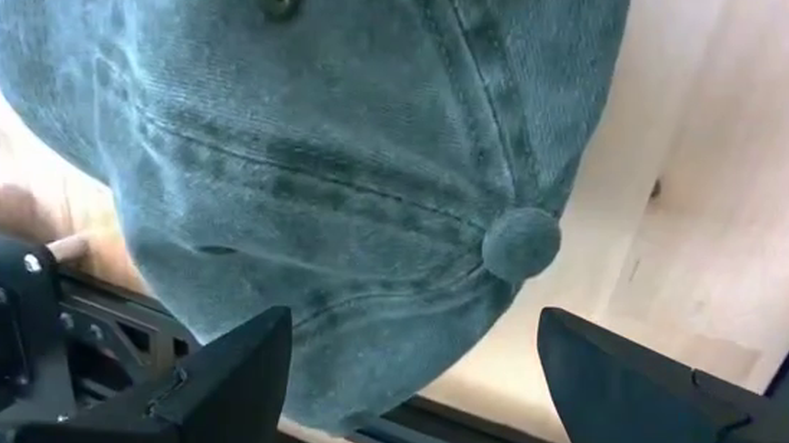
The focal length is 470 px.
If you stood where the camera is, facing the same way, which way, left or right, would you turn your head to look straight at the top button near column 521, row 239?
Right

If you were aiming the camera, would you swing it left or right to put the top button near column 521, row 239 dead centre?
Right

